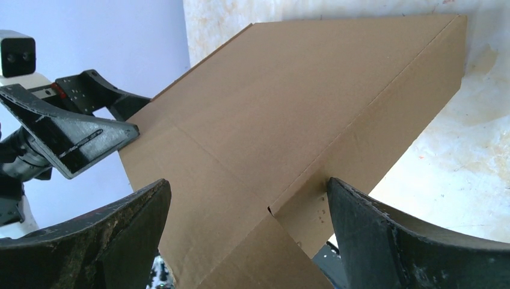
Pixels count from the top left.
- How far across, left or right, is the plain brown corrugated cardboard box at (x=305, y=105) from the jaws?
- 1.5 inches to the right.
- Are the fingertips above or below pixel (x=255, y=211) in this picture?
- Above.
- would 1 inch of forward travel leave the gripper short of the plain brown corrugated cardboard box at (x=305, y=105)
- Yes.
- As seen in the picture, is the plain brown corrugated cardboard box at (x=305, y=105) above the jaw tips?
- Yes.
